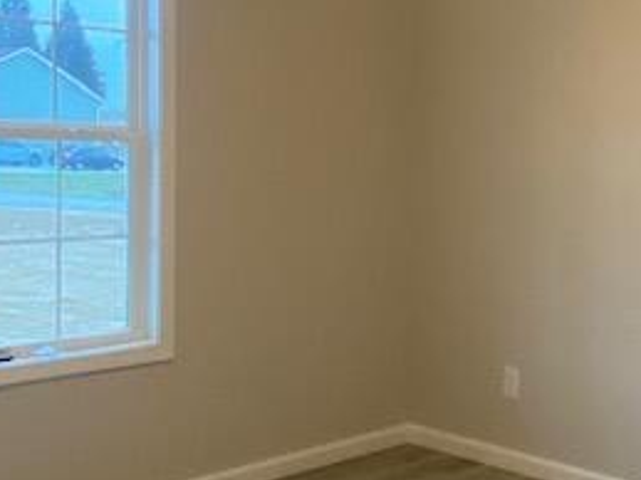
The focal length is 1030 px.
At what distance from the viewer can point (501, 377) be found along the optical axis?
418cm

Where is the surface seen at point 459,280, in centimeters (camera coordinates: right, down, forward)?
(59, 17, 432)

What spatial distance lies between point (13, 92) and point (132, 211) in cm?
57

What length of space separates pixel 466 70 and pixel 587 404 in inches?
56.6

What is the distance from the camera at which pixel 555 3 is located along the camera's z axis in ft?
12.7

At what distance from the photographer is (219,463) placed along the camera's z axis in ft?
12.9

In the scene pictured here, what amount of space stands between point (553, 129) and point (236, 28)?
126 cm

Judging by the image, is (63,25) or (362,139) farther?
(362,139)

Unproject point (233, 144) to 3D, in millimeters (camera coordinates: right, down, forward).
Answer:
(-311, -353, 3841)

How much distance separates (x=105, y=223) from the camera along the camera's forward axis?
144 inches

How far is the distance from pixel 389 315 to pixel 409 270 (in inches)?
8.4

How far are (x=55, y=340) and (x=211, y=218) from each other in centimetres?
68

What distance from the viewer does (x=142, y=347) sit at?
3665 millimetres

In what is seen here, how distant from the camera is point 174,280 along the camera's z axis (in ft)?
12.2

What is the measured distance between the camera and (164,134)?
364 cm

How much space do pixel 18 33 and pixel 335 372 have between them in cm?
180

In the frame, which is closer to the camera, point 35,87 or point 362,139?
point 35,87

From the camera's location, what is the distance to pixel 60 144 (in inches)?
138

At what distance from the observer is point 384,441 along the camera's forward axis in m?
4.47

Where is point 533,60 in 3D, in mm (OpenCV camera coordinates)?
(836, -706, 3956)
